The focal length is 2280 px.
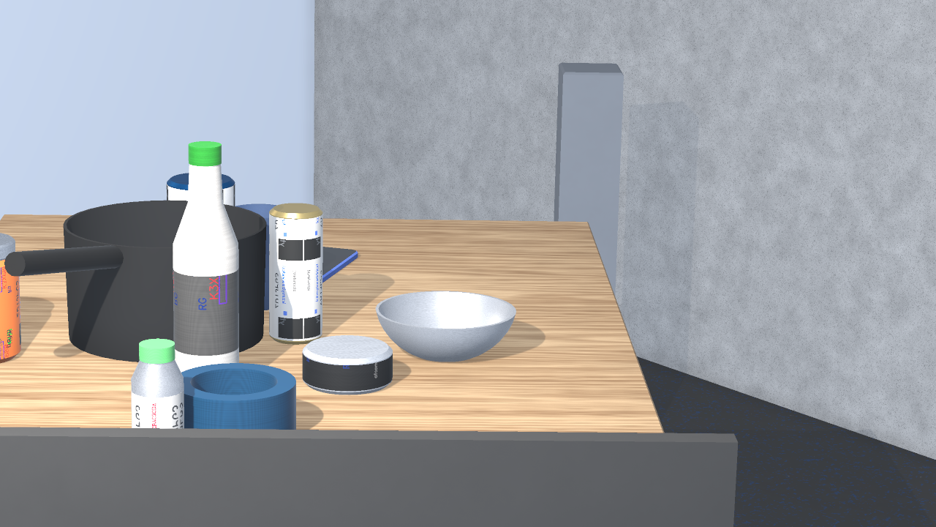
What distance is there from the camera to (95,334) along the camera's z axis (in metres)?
2.216

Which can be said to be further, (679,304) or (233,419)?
(679,304)

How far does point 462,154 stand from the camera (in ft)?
19.110

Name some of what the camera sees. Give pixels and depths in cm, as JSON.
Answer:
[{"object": "can", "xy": [347, 364], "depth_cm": 210.8}, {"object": "bottle", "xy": [205, 268], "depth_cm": 207.3}]

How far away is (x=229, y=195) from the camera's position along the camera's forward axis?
2.475 meters

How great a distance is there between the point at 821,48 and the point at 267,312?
8.799 ft

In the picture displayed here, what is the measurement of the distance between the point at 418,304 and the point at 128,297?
29.8cm

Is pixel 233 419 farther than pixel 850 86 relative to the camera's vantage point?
No

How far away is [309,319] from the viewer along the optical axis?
226.7 cm

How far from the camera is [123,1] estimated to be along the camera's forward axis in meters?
5.842

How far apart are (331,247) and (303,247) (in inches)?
16.15

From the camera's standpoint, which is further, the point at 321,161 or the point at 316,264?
the point at 321,161

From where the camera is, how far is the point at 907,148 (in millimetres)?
4694

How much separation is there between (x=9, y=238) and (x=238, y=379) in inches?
12.12

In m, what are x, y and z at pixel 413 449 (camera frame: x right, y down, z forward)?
(-0.040, 0.136, 1.681)

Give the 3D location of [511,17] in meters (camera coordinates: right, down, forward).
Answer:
(0.107, -0.601, 5.599)

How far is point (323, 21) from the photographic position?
20.363 feet

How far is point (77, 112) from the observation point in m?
5.824
